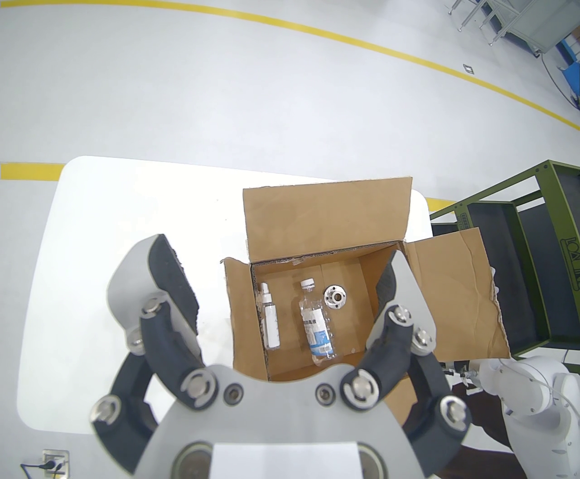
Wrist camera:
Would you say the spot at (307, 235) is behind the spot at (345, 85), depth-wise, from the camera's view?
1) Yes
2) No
2)
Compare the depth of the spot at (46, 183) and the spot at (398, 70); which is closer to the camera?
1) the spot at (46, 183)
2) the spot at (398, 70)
1)
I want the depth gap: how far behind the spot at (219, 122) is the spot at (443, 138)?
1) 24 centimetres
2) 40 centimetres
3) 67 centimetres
2)
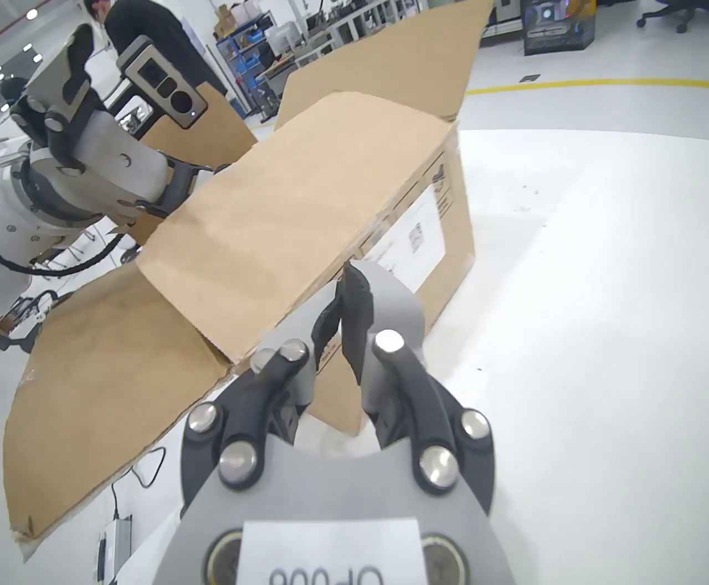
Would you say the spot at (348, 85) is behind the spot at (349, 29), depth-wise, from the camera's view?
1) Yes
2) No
2)
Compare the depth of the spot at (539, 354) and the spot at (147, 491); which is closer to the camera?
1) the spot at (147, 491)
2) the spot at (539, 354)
2)
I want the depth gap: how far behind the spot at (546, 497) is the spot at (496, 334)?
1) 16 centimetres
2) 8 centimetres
2)
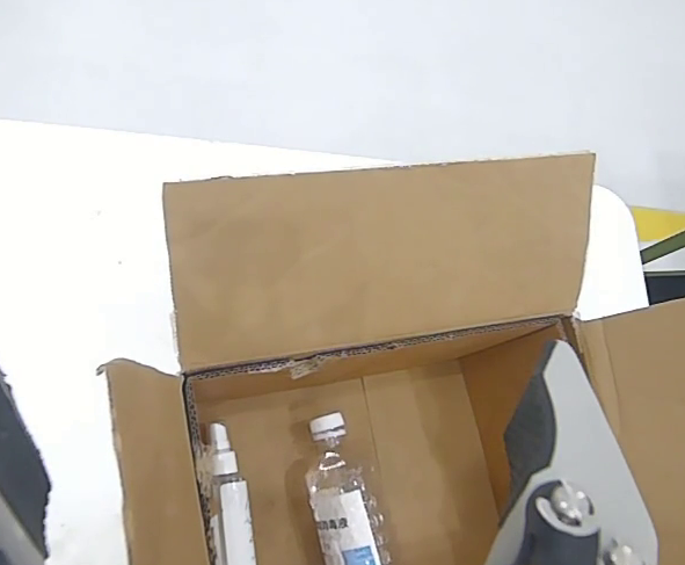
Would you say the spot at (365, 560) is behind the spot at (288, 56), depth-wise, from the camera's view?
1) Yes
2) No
2)
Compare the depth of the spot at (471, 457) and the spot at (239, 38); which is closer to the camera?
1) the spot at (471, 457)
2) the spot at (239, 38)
1)
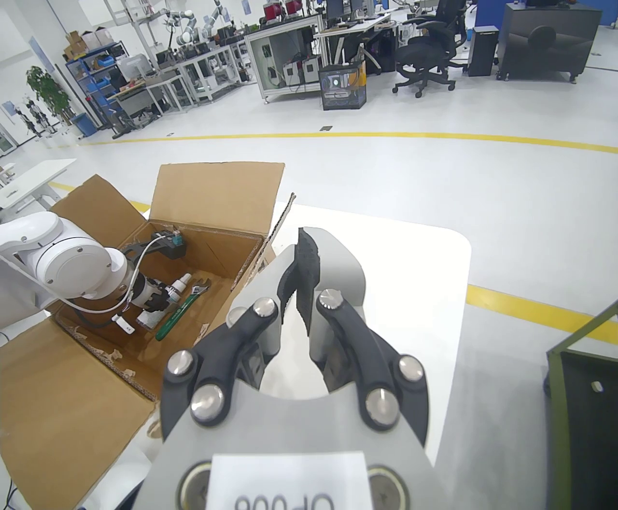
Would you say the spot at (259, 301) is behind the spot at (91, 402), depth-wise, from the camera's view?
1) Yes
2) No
2)
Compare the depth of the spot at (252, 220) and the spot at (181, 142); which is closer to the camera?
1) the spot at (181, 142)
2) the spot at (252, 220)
2)
